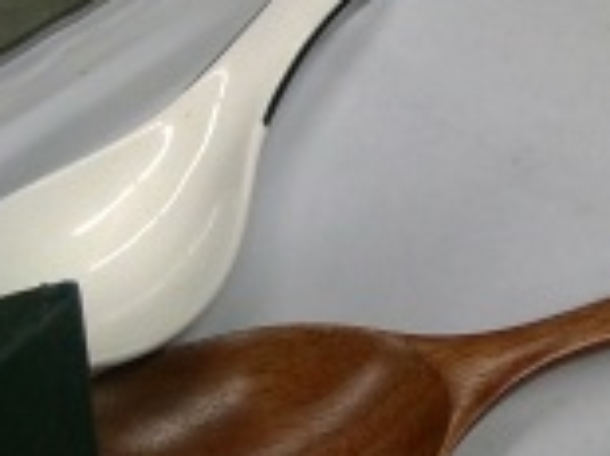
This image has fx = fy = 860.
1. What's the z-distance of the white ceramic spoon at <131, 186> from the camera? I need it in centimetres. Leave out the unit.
16.2
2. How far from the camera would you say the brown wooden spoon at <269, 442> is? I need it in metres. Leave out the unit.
0.130
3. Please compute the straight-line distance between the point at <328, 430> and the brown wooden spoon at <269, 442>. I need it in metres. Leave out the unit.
0.009
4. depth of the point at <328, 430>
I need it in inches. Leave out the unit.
5.1
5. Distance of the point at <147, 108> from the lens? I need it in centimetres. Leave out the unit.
18.9
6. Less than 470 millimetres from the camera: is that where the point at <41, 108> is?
Yes
